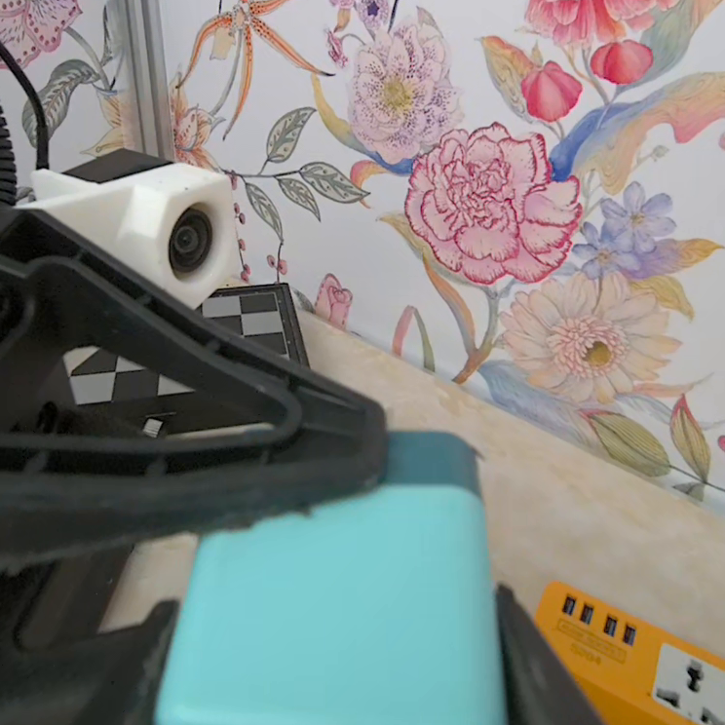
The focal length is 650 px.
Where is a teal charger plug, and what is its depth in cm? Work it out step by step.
Position in the image: (333, 682)
Endpoints: (175, 630), (499, 647)
Span in pixels = √((499 − 175)² + (647 − 630)²) = 324 px
Actual span ≈ 3.7 cm
Depth = focal length × actual span ÷ span in pixels = 650 × 3.7 ÷ 324 = 7.4 cm
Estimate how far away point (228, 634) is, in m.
0.07
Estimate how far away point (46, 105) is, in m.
0.71
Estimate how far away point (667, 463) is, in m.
0.51
